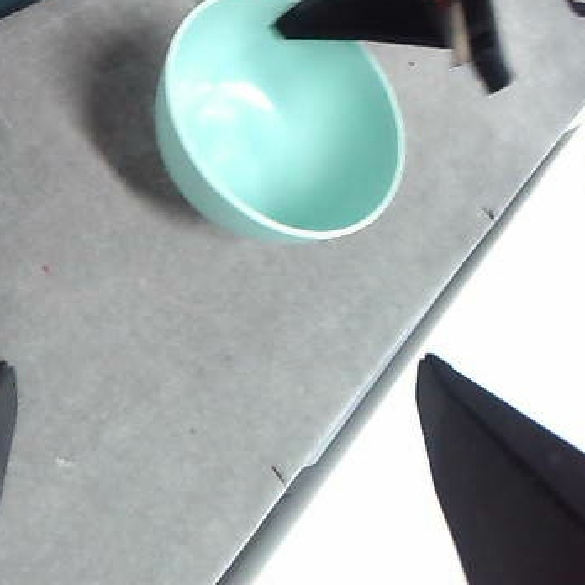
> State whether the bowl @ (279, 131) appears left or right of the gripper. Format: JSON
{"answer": "right"}
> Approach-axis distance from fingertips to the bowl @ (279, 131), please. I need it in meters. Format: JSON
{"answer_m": 0.283}
